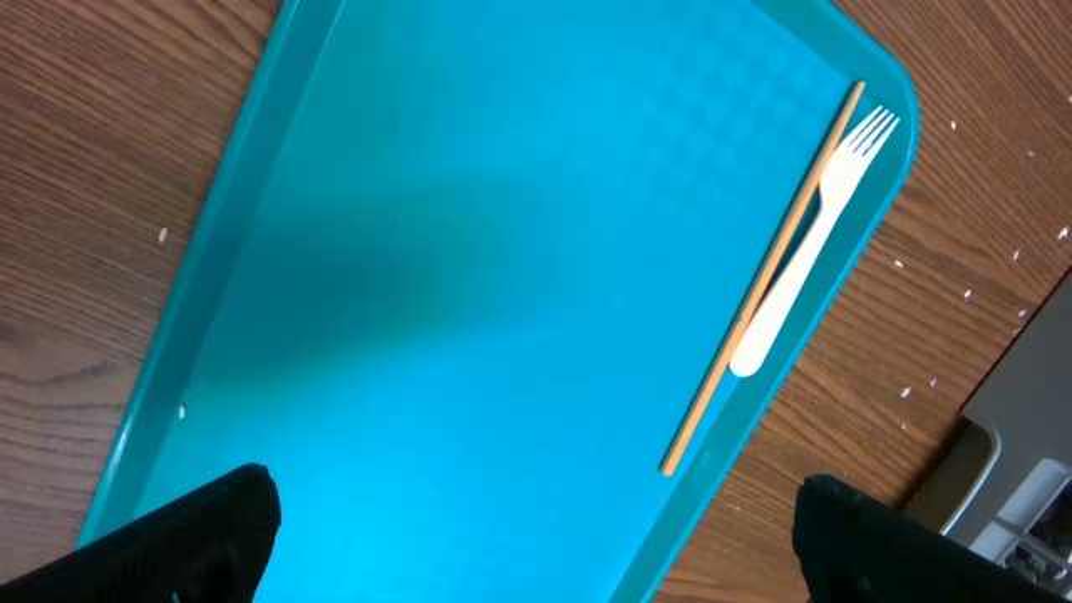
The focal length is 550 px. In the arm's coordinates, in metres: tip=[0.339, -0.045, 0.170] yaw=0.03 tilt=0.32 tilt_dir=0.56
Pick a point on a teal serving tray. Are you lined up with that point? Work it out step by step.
Teal serving tray: at (515, 166)
Where the gripper would land: (432, 269)
Offset right in the picture ≈ 0.039 m
Offset up in the picture ≈ 0.047 m
Picture right, in the arm's axes = (cos(yaw), sin(yaw)) = (cos(0.03), sin(0.03)) = (1.000, 0.030)
Picture up, in the arm's axes = (-sin(yaw), cos(yaw)) = (-0.030, 1.000)
Move = offset right * picture right + offset up * picture up = 0.039 * (1.000, 0.030) + 0.047 * (-0.030, 1.000) = (0.038, 0.048) m
New position = tip + move = (0.339, -0.045) + (0.038, 0.048) = (0.377, 0.003) m
Length of the move = sqrt(0.038^2 + 0.048^2) = 0.061 m
Lined up (within 0.02 m)? 0.061 >= 0.02, so no
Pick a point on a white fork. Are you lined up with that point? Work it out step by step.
White fork: at (858, 149)
Where the gripper would land: (432, 269)
Offset right in the picture ≈ 0.227 m
Offset up in the picture ≈ 0.056 m
Picture right, in the arm's axes = (cos(yaw), sin(yaw)) = (cos(0.03), sin(0.03)) = (1.000, 0.030)
Picture up, in the arm's axes = (-sin(yaw), cos(yaw)) = (-0.030, 1.000)
Move = offset right * picture right + offset up * picture up = 0.227 * (1.000, 0.030) + 0.056 * (-0.030, 1.000) = (0.225, 0.063) m
New position = tip + move = (0.339, -0.045) + (0.225, 0.063) = (0.564, 0.018) m
Length of the move = sqrt(0.225^2 + 0.063^2) = 0.234 m
Lined up (within 0.02 m)? 0.234 >= 0.02, so no
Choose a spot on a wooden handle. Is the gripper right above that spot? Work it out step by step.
Wooden handle: at (806, 193)
Where the gripper would land: (432, 269)
Offset right in the picture ≈ 0.199 m
Offset up in the picture ≈ 0.033 m
Picture right, in the arm's axes = (cos(yaw), sin(yaw)) = (cos(0.03), sin(0.03)) = (1.000, 0.030)
Picture up, in the arm's axes = (-sin(yaw), cos(yaw)) = (-0.030, 1.000)
Move = offset right * picture right + offset up * picture up = 0.199 * (1.000, 0.030) + 0.033 * (-0.030, 1.000) = (0.198, 0.039) m
New position = tip + move = (0.339, -0.045) + (0.198, 0.039) = (0.537, -0.006) m
Length of the move = sqrt(0.198^2 + 0.039^2) = 0.202 m
Lined up (within 0.02 m)? 0.202 >= 0.02, so no
